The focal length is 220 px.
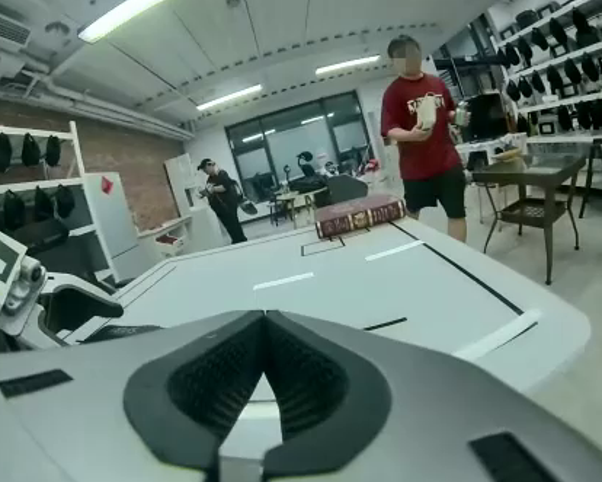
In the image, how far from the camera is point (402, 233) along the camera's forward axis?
0.45 m

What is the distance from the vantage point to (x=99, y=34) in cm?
78.5

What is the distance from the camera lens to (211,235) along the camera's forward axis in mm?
3721

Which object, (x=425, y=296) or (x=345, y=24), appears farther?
(x=345, y=24)

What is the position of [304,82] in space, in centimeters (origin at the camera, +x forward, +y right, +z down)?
(385.1, 15.9, -326.9)

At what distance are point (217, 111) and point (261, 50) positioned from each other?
5.630 feet

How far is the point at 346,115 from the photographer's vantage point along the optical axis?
412.5 cm

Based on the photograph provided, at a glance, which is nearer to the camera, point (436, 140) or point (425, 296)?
point (425, 296)

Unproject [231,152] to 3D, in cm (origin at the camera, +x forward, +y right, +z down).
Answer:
(398.9, -136.9, -176.1)

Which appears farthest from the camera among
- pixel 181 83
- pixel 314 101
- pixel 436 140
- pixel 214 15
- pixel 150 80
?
pixel 314 101

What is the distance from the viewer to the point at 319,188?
2.32m

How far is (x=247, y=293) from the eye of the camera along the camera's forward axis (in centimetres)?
38.9

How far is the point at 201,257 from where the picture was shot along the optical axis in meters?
0.67

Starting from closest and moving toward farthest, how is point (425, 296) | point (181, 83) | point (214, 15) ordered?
point (425, 296)
point (214, 15)
point (181, 83)

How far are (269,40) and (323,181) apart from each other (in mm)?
2272

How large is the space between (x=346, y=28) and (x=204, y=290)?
13.135 feet

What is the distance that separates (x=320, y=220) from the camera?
53.9cm

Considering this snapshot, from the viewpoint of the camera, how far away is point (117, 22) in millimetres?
782

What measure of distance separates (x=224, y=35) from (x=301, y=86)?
7.435 ft

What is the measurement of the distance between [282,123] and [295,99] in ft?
1.98

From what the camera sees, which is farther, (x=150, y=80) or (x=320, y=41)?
(x=320, y=41)

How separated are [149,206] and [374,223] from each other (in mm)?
3781

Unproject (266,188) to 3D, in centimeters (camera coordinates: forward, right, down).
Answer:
(419.8, -66.8, -102.8)
